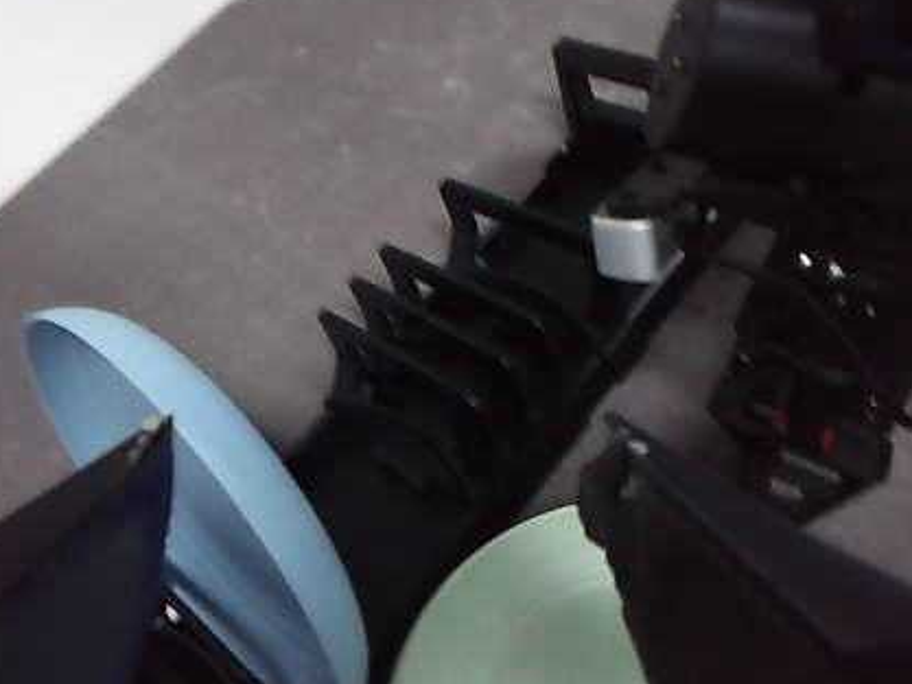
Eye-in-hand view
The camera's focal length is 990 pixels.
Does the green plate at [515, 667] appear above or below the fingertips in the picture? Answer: Below.
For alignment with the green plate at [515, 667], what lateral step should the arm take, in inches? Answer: Right by 2.1 in.
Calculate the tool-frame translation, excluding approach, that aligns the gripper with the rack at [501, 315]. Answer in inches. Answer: Right by 2.1 in / down by 4.4 in.
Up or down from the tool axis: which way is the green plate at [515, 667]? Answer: Down.
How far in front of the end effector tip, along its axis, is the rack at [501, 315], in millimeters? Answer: 293 mm.
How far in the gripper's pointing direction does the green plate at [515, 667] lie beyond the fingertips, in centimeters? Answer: 21.6 cm.
